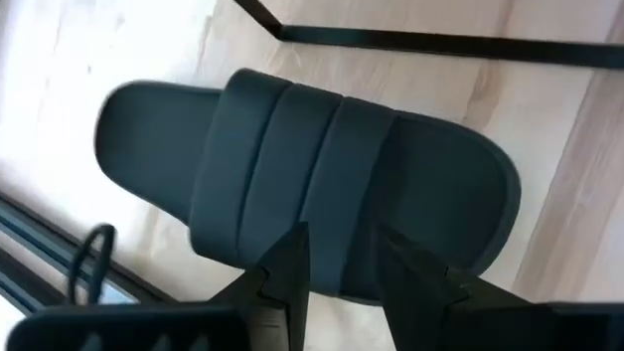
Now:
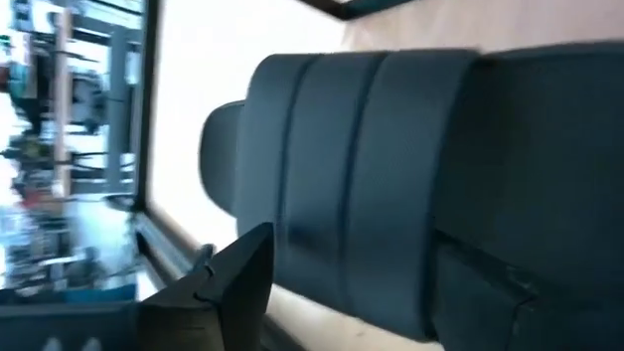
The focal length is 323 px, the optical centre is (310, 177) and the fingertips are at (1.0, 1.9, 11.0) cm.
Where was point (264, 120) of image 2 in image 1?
[239, 127]
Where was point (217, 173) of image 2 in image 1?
[116, 149]
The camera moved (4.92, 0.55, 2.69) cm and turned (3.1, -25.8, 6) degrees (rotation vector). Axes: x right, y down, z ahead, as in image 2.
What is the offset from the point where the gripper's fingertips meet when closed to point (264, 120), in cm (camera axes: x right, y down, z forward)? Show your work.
Same point in image 1: (239, 127)
Lens distortion: small
With the camera's turn undone = (239, 127) rotated by (-3.1, 25.8, -6) degrees = (383, 145)
Disparity in x = 383 - 264 = 119 px
Pixels from centre = 383 - 310 = 73 px
Depth = (focal length * move right - pixels from centre * move ahead) / disparity = (323 * 4.92 - 73 * 2.69) / 119 = (1589.16 - 196.37) / 119 = 1392.79 / 119 = 11.7 cm
Right of the camera = (x - centre x) * depth / focal length = (264 - 310) * 11.7 / 323 = -1.7 cm
Down from the camera = (y - centre y) * depth / focal length = (120 - 177) * 11.7 / 323 = -2.1 cm
From the fingertips = (right, down, depth) - fingertips = (-1.7, -2.1, 11.7) - (1.0, 1.9, 11.0) = (-2.7, -4.0, 0.7) cm
Between the fingers? no
